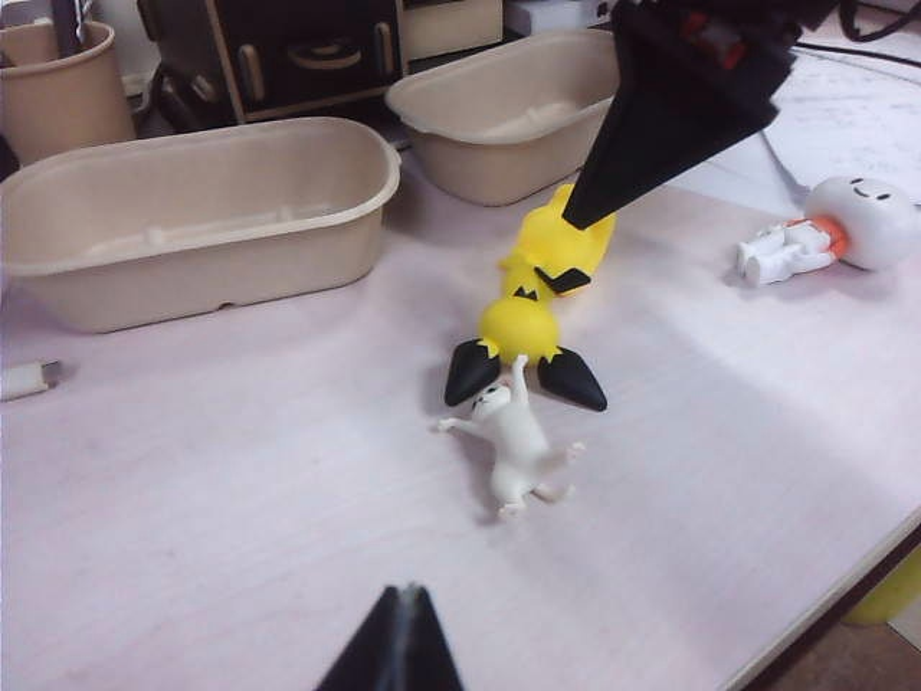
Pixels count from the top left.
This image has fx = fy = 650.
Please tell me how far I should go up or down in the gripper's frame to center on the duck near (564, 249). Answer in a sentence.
In the end effector's frame, the vertical correction needed to align with the duck near (564, 249) is 20 millimeters down.
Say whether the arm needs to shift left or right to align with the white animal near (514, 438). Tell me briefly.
From what I can see, right.
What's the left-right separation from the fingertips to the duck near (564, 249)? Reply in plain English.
47 millimeters to the right to line up with the duck near (564, 249).
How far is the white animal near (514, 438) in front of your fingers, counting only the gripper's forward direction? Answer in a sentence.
The white animal near (514, 438) is 119 millimeters ahead.
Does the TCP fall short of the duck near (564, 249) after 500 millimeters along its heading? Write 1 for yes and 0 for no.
0
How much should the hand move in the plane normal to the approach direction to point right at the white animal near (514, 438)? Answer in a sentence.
To line the gripper up with the white animal near (514, 438) in its own frame, it should move 23 millimeters to the right and 59 millimeters down.
